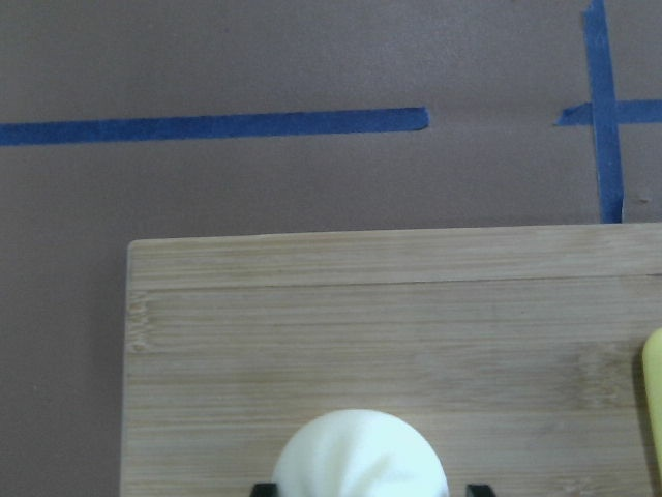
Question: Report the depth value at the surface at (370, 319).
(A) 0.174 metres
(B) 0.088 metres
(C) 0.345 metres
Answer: (A)

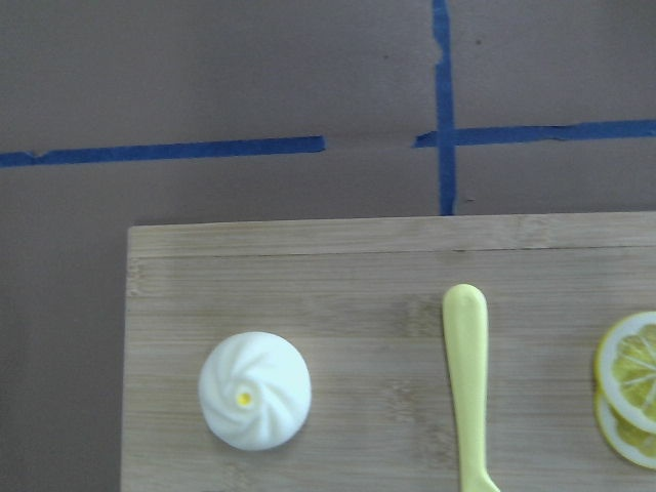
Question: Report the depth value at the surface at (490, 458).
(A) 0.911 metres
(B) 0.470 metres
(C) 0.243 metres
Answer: (C)

